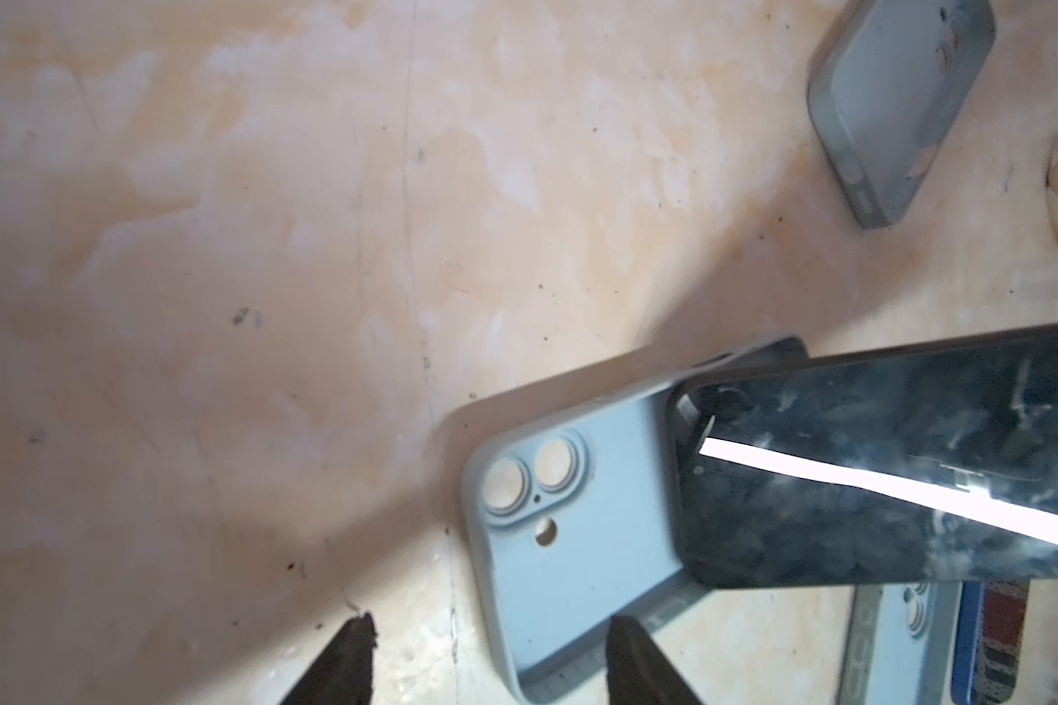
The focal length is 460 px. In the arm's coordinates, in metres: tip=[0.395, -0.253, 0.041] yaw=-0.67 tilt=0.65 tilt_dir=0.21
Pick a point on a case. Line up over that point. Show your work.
Case: at (576, 546)
Spot straight below the gripper: (435, 591)
Offset right in the picture ~ 0.045 m
Offset up in the picture ~ 0.006 m
Picture right, in the arm's axes = (cos(yaw), sin(yaw)) = (cos(-0.67), sin(-0.67)) = (0.784, -0.621)
Picture up, in the arm's axes = (-sin(yaw), cos(yaw)) = (0.621, 0.784)
Move = offset right * picture right + offset up * picture up = 0.045 * (0.784, -0.621) + 0.006 * (0.621, 0.784) = (0.039, -0.023) m
Goal = tip + move = (0.395, -0.253) + (0.039, -0.023) = (0.434, -0.276) m
Length of the move = sqrt(0.039**2 + (-0.023)**2) = 0.045 m
Lined up already (within 0.02 m)? 0.045 >= 0.02, so no
